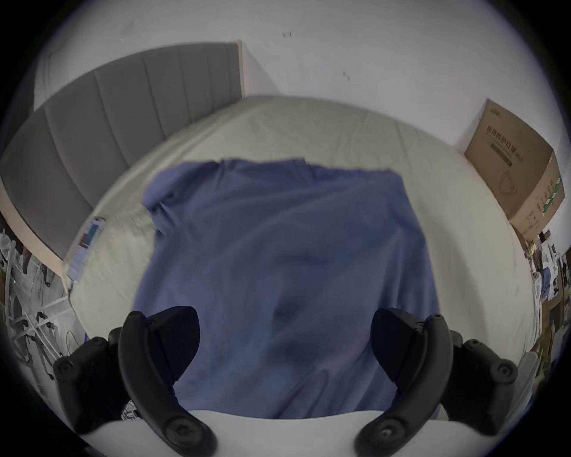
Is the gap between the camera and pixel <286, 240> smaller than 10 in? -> yep
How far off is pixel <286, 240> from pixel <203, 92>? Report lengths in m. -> 0.727 m
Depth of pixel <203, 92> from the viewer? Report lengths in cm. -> Roughly 48.8 cm.
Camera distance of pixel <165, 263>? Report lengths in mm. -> Maybe 175 mm.
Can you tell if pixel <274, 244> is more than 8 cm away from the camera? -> yep
